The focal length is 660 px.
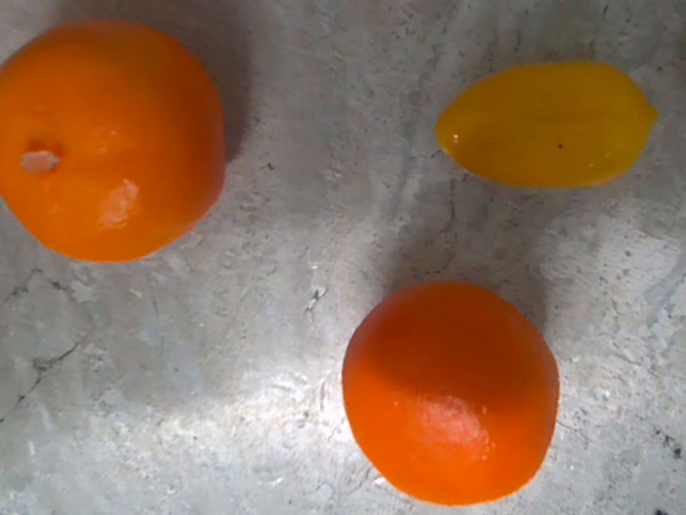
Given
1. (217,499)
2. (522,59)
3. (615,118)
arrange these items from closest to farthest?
(615,118)
(522,59)
(217,499)

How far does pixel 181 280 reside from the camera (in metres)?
0.16

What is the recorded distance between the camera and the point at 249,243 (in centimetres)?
15.2

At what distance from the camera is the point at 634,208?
0.13m

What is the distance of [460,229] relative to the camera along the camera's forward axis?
0.14m

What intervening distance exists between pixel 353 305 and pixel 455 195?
33 mm

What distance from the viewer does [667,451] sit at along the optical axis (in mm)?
148

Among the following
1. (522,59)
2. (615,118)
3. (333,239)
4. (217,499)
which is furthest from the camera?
(217,499)

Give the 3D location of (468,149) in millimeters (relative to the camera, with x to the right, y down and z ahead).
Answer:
(24, -19, 118)

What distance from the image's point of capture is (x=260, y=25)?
136 millimetres

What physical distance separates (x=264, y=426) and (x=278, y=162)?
6.0 centimetres

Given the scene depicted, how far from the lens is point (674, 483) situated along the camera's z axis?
0.15m

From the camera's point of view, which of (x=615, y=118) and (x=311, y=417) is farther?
(x=311, y=417)

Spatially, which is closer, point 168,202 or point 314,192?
point 168,202

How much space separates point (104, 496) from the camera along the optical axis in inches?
7.13

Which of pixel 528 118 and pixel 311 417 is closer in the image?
pixel 528 118

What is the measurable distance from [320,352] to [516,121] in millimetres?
71

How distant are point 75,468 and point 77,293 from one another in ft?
0.14

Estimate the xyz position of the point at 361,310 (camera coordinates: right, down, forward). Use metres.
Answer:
(0.005, 0.011, 0.152)

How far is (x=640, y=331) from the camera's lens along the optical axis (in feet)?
0.46

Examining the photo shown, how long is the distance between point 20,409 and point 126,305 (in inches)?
1.53

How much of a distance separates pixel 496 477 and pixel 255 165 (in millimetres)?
77

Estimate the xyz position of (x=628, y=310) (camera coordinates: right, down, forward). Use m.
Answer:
(0.063, 0.011, 0.140)
